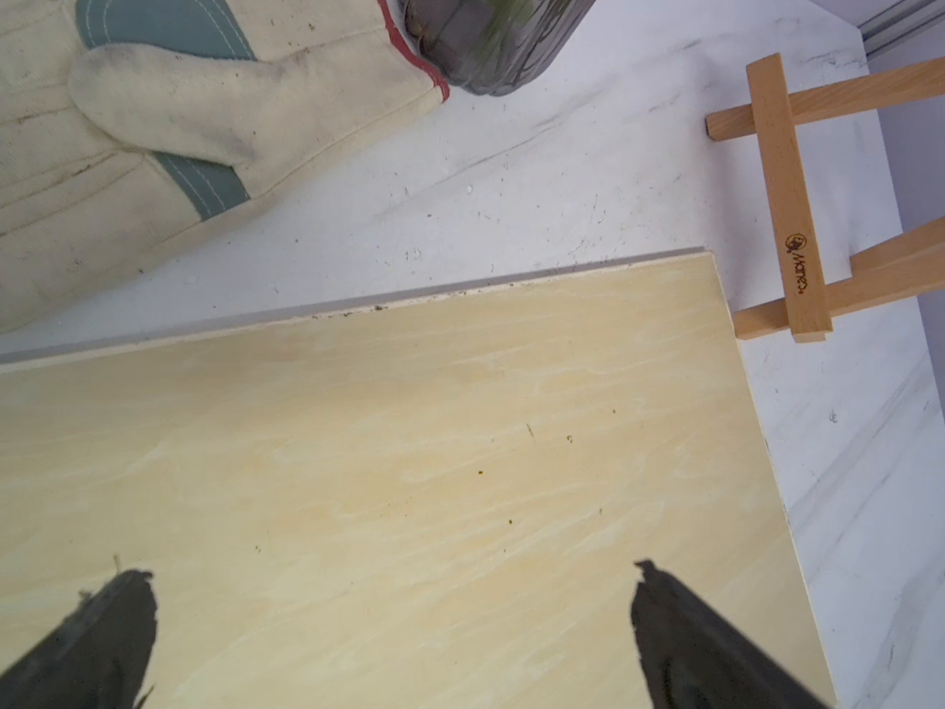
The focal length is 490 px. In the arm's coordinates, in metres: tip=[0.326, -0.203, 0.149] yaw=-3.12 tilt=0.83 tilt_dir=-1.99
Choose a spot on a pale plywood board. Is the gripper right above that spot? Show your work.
Pale plywood board: at (310, 464)
Spot straight below the gripper: (278, 525)
Error right in the image: about 0.013 m
Error up in the image: about 0.024 m
Image right, in the arm's axes = (cos(yaw), sin(yaw)) = (cos(-3.12), sin(-3.12)) = (-1.000, -0.022)
Image up, in the arm's axes = (-sin(yaw), cos(yaw)) = (0.022, -1.000)
Move = error right * image right + error up * image up = 0.013 * (-1.000, -0.022) + 0.024 * (0.022, -1.000) = (-0.012, -0.024) m
Goal = tip + move = (0.326, -0.203) + (-0.012, -0.024) = (0.314, -0.227) m
Length of the move = sqrt((-0.012)^2 + (-0.024)^2) = 0.027 m
Lined up (within 0.02 m)? 0.027 >= 0.02, so no
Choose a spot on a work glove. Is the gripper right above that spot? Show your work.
Work glove: at (84, 97)
Spot straight below the gripper: (278, 525)
Error right in the image: about -0.089 m
Error up in the image: about 0.155 m
Image right, in the arm's axes = (cos(yaw), sin(yaw)) = (cos(-3.12), sin(-3.12)) = (-1.000, -0.022)
Image up, in the arm's axes = (-sin(yaw), cos(yaw)) = (0.022, -1.000)
Move = error right * image right + error up * image up = -0.089 * (-1.000, -0.022) + 0.155 * (0.022, -1.000) = (0.092, -0.153) m
Goal = tip + move = (0.326, -0.203) + (0.092, -0.153) = (0.418, -0.356) m
Length of the move = sqrt(0.092^2 + (-0.153)^2) = 0.179 m
Lined up (within 0.02 m)? 0.179 >= 0.02, so no
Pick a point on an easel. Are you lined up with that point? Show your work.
Easel: at (925, 260)
Spot straight below the gripper: (278, 525)
Error right in the image: about 0.359 m
Error up in the image: about 0.132 m
Image right, in the arm's axes = (cos(yaw), sin(yaw)) = (cos(-3.12), sin(-3.12)) = (-1.000, -0.022)
Image up, in the arm's axes = (-sin(yaw), cos(yaw)) = (0.022, -1.000)
Move = error right * image right + error up * image up = 0.359 * (-1.000, -0.022) + 0.132 * (0.022, -1.000) = (-0.356, -0.140) m
Goal = tip + move = (0.326, -0.203) + (-0.356, -0.140) = (-0.030, -0.343) m
Length of the move = sqrt((-0.356)^2 + (-0.140)^2) = 0.383 m
Lined up (within 0.02 m)? 0.383 >= 0.02, so no
